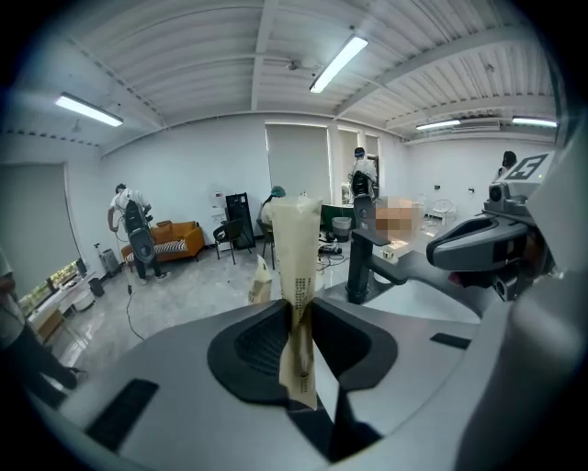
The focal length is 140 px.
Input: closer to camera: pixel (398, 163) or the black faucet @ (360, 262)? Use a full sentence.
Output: Out of pixel (398, 163) and the black faucet @ (360, 262), closest to the camera is the black faucet @ (360, 262).
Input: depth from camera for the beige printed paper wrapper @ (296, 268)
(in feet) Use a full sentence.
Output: The distance between the lens and the beige printed paper wrapper @ (296, 268) is 0.3 feet.
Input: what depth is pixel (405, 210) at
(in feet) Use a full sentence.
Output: Judging by eye, pixel (405, 210) is 7.6 feet from the camera.
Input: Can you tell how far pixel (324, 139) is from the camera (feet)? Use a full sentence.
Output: Seen from the camera, pixel (324, 139) lies at a depth of 9.7 feet.
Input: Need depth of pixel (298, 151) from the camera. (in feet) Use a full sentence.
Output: The estimated depth of pixel (298, 151) from the camera is 9.4 feet.
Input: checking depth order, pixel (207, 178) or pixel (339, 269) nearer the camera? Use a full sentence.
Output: Between pixel (207, 178) and pixel (339, 269), the one more in the foreground is pixel (339, 269).
